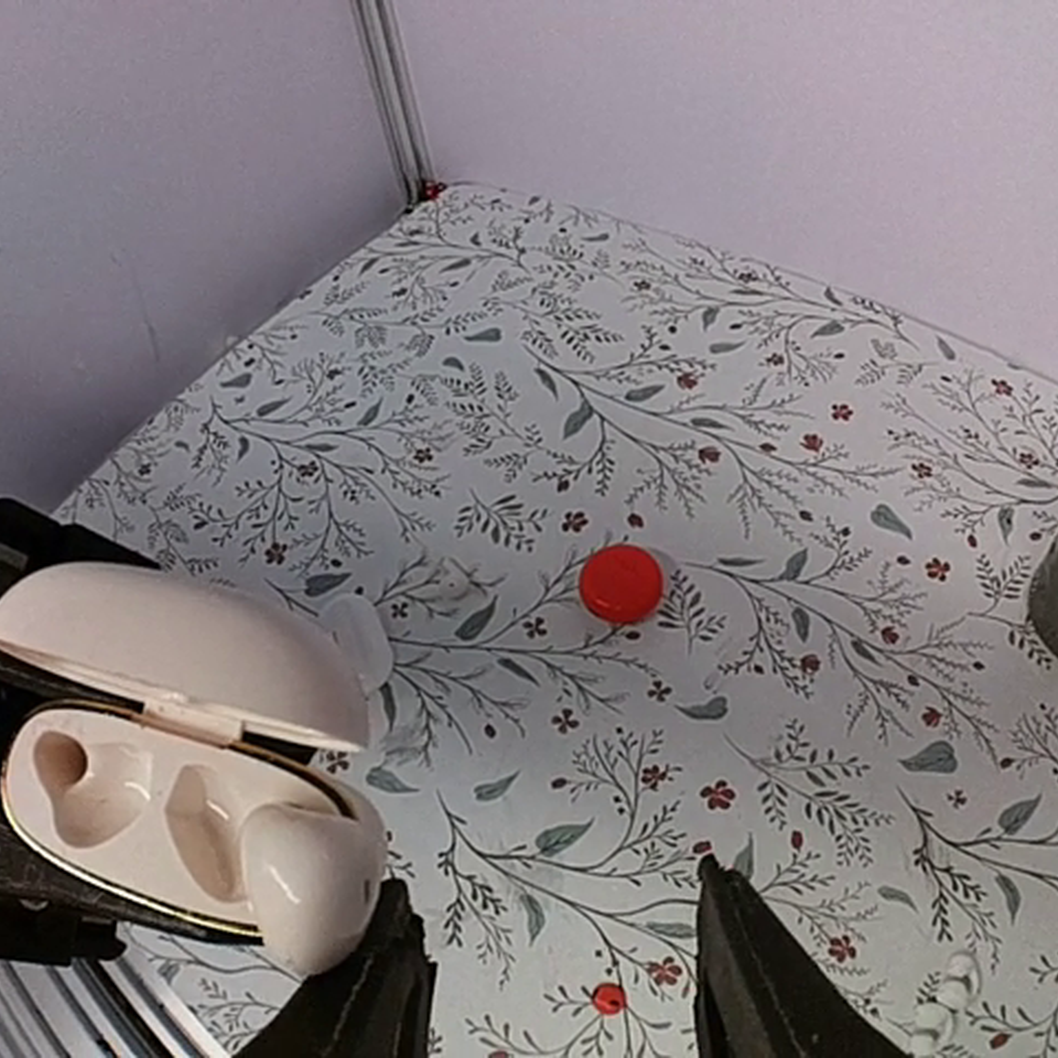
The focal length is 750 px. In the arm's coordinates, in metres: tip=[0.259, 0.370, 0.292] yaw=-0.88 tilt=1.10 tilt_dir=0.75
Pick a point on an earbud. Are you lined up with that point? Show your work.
Earbud: pixel (311, 865)
Where the gripper would land if lowered vertically: (635, 987)
Offset right in the picture ~ -0.020 m
Offset up in the picture ~ -0.001 m
Picture right, in the arm's axes = (cos(yaw), sin(yaw)) = (cos(-0.88), sin(-0.88)) = (0.637, -0.771)
Picture up, in the arm's axes = (-sin(yaw), cos(yaw)) = (0.771, 0.637)
Move = offset right * picture right + offset up * picture up = -0.020 * (0.637, -0.771) + (-0.001) * (0.771, 0.637) = (-0.014, 0.015) m
Target = tip + move = (0.259, 0.370) + (-0.014, 0.015) = (0.245, 0.385) m
Length of the move = sqrt((-0.014)**2 + 0.015**2) = 0.021 m
Lined up (within 0.02 m)? 0.021 >= 0.02, so no
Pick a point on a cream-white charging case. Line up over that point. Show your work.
Cream-white charging case: pixel (155, 803)
Where the gripper would land if lowered vertically: (635, 987)
Offset right in the picture ~ -0.045 m
Offset up in the picture ~ 0.006 m
Picture right, in the arm's axes = (cos(yaw), sin(yaw)) = (cos(-0.88), sin(-0.88)) = (0.637, -0.771)
Picture up, in the arm's axes = (-sin(yaw), cos(yaw)) = (0.771, 0.637)
Move = offset right * picture right + offset up * picture up = -0.045 * (0.637, -0.771) + 0.006 * (0.771, 0.637) = (-0.024, 0.039) m
Target = tip + move = (0.259, 0.370) + (-0.024, 0.039) = (0.235, 0.409) m
Length of the move = sqrt((-0.024)**2 + 0.039**2) = 0.046 m
Lined up before the move (within 0.02 m)? 0.046 >= 0.02, so no
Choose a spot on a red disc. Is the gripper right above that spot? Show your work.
Red disc: pixel (620, 583)
Where the gripper would land if lowered vertically: (635, 987)
Offset right in the picture ~ 0.007 m
Offset up in the picture ~ 0.223 m
Picture right, in the arm's axes = (cos(yaw), sin(yaw)) = (cos(-0.88), sin(-0.88)) = (0.637, -0.771)
Picture up, in the arm's axes = (-sin(yaw), cos(yaw)) = (0.771, 0.637)
Move = offset right * picture right + offset up * picture up = 0.007 * (0.637, -0.771) + 0.223 * (0.771, 0.637) = (0.176, 0.137) m
Target = tip + move = (0.259, 0.370) + (0.176, 0.137) = (0.435, 0.507) m
Length of the move = sqrt(0.176**2 + 0.137**2) = 0.223 m
Lined up (within 0.02 m)? 0.223 >= 0.02, so no
